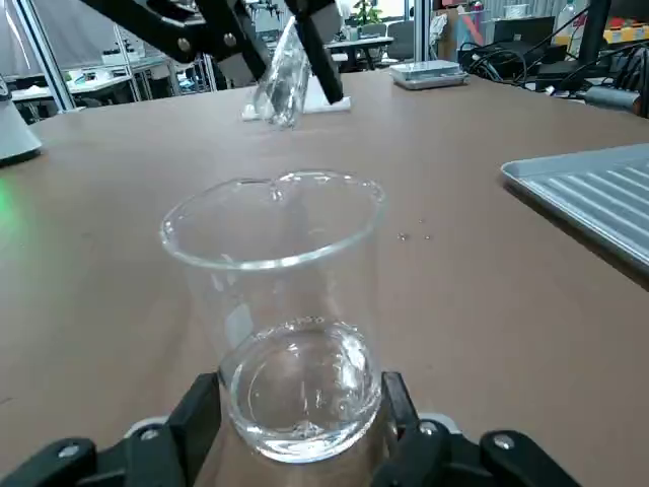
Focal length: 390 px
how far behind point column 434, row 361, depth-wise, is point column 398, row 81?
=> Approx. 31.1 inches
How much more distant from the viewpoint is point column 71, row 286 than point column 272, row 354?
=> Approx. 4.1 inches
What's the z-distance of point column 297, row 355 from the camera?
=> Approx. 7.7 inches
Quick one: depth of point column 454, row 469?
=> Approx. 3.7 inches
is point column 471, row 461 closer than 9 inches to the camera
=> Yes
